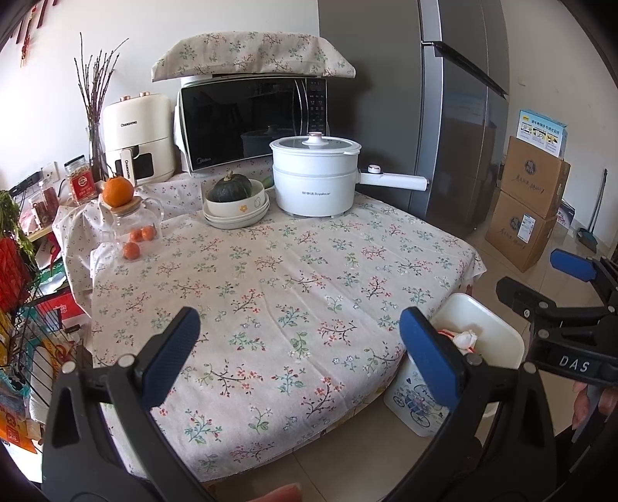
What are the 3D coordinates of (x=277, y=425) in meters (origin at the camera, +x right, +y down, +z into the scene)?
(-0.024, 0.207, 0.210)

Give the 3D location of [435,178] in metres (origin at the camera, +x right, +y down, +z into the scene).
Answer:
(0.412, -0.194, 0.611)

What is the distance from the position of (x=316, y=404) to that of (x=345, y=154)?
0.482m

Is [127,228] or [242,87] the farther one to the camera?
[242,87]

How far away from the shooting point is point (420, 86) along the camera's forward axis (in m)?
0.512

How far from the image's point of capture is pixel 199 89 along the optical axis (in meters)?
0.477

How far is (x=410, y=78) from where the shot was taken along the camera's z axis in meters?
0.527

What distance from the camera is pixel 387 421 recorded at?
0.420 meters

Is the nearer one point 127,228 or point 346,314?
point 346,314

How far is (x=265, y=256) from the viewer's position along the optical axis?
0.473 meters

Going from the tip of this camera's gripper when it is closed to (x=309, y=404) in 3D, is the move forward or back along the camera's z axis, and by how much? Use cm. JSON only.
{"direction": "forward", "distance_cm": 10.3}

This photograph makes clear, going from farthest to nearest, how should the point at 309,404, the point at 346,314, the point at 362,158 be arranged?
the point at 362,158
the point at 346,314
the point at 309,404

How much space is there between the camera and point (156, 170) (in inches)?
23.83

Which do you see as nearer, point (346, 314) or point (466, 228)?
point (346, 314)

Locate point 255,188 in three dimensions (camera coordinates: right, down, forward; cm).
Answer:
(-11.2, -14.1, 59.7)

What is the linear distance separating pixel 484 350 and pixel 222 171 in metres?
0.840

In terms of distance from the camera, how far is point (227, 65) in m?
0.460

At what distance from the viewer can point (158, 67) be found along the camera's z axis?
1.175ft

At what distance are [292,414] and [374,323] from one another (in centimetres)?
17.7

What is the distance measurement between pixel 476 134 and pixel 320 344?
2.997 ft

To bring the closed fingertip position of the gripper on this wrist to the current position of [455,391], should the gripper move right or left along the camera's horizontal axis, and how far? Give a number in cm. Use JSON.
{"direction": "right", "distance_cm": 5.3}

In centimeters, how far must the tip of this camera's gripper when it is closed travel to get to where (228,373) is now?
21.0

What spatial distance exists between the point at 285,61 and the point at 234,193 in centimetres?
40.9

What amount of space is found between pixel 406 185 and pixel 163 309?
0.637 meters

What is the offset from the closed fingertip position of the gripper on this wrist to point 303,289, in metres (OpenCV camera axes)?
(0.008, 0.044, 0.268)

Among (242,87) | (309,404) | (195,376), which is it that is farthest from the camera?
(242,87)

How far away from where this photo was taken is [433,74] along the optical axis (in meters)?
0.454
